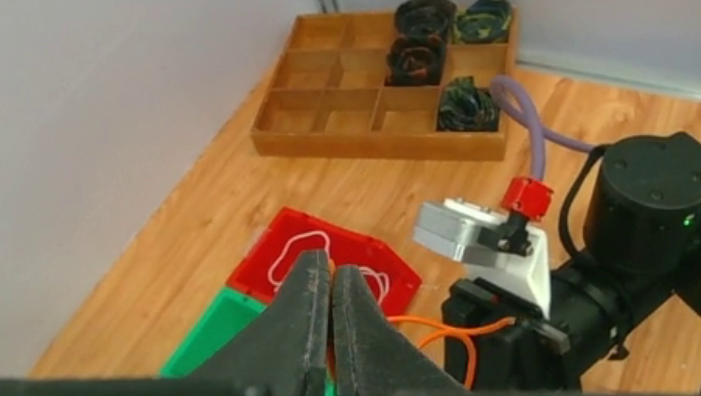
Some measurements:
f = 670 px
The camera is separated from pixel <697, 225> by 37.4 centimetres.
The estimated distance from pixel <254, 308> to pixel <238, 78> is 43.6 centimetres.
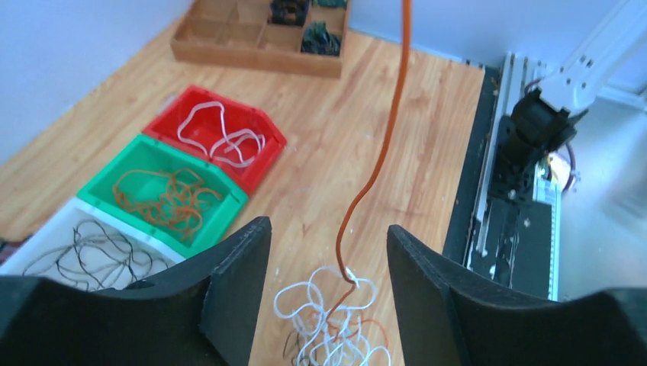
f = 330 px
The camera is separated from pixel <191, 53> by 66.7 centimetres.
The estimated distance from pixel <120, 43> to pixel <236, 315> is 74.9 centimetres.
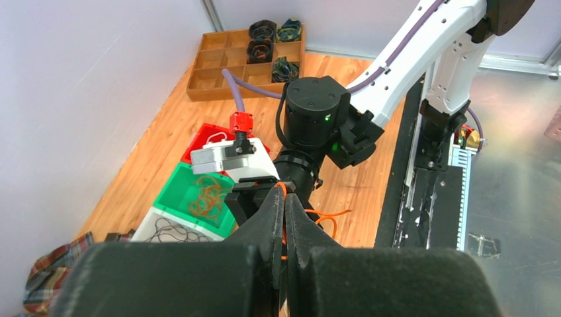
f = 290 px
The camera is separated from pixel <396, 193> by 64.8 centimetres.
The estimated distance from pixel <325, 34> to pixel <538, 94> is 60.2 centimetres.
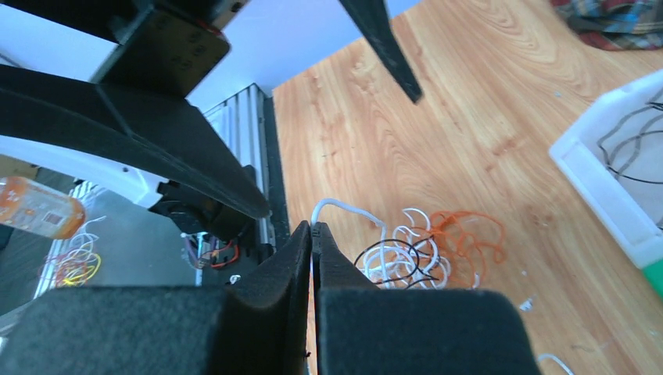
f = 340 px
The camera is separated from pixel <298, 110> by 57.2 centimetres.
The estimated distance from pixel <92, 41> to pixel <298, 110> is 36.5 centimetres.
